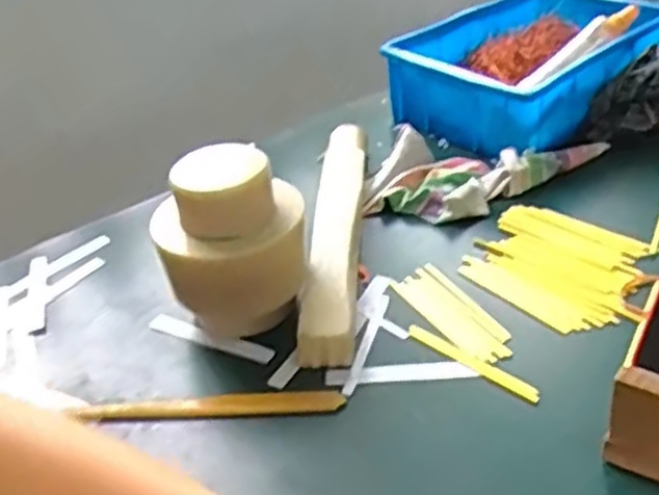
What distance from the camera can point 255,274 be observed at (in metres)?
0.565

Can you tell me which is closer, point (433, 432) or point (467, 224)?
point (433, 432)

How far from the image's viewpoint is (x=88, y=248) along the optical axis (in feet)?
2.371

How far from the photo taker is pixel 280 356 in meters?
0.585

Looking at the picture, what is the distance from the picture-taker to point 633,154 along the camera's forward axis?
31.84 inches

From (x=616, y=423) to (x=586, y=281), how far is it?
0.181 meters

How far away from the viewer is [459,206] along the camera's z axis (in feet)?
2.339

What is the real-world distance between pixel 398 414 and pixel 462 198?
0.802 feet

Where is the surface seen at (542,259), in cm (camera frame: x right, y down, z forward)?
(17.5, 1.0, 65.0)

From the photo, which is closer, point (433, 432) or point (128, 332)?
point (433, 432)

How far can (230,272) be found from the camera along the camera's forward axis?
561 mm

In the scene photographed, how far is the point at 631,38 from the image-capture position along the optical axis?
83.2 centimetres

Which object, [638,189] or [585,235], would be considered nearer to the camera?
[585,235]

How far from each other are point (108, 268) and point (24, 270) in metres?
0.070

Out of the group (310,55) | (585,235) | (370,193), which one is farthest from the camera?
(310,55)

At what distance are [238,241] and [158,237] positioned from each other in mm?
69

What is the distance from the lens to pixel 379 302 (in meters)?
0.625

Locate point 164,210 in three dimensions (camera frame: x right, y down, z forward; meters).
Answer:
(-0.123, -0.028, 0.593)

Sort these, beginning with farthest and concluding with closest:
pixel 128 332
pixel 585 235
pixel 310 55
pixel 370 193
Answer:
pixel 310 55 > pixel 370 193 > pixel 585 235 > pixel 128 332

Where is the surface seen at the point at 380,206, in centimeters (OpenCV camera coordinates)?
(4.8, -3.8, 73.8)

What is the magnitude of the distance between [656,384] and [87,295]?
452 mm

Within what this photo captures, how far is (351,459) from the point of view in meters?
0.528

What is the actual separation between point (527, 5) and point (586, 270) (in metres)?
0.494
